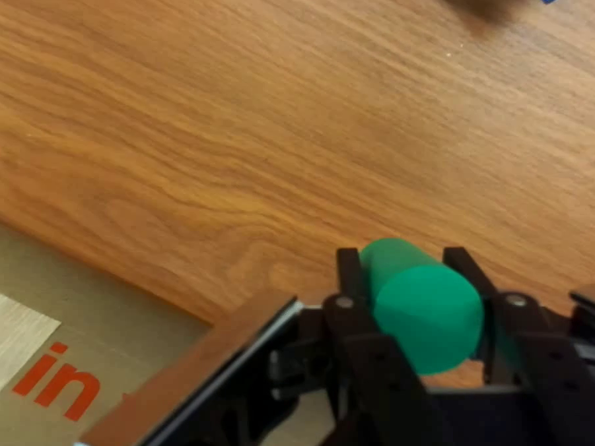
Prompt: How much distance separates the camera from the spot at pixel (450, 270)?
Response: 13.2cm

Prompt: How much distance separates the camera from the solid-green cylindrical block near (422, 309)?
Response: 12.3cm

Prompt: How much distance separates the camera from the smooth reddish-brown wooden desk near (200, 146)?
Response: 24.2cm

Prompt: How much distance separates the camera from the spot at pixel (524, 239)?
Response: 23.7cm

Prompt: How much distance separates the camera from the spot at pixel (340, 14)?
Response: 22.7cm

